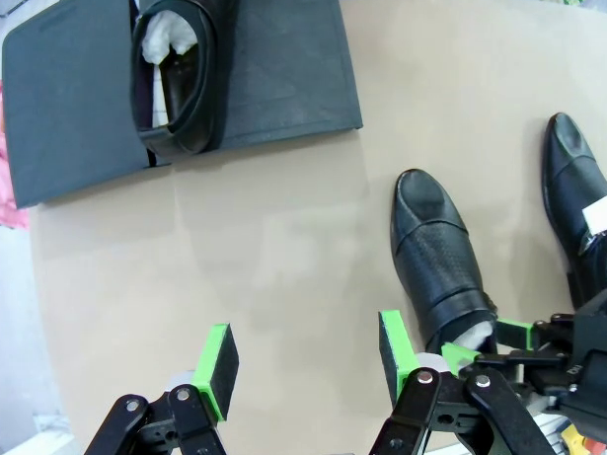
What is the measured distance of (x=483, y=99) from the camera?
39.6 centimetres

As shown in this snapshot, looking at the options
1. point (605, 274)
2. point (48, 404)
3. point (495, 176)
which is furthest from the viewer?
point (48, 404)

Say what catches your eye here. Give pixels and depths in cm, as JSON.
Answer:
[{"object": "black stand", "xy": [282, 80], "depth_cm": 33.3}]

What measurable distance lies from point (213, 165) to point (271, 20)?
17.7 cm

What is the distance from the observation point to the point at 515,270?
379mm

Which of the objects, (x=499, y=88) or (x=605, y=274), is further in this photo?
(x=499, y=88)

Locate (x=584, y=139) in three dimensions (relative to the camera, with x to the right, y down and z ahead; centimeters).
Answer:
(36.6, -11.6, 35.4)

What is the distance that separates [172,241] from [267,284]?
0.407ft

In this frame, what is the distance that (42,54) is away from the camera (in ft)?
1.054

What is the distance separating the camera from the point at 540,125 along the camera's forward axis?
39.0 centimetres

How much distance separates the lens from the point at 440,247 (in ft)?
1.092

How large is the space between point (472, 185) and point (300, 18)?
267mm

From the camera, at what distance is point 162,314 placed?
1.297 ft

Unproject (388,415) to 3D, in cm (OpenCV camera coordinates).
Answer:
(10.0, 22.0, 37.4)

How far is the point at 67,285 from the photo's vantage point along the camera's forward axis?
40.4 centimetres

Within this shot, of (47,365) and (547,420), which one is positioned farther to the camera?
(47,365)

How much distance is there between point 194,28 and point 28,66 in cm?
28.0

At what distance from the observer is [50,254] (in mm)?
408
